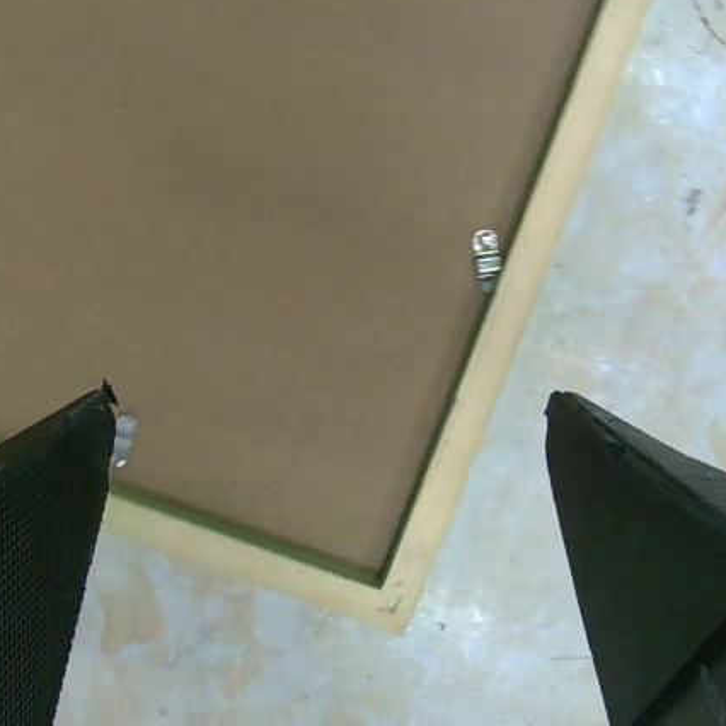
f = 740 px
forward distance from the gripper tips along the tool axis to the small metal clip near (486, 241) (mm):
120
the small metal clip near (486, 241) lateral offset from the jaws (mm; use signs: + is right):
58
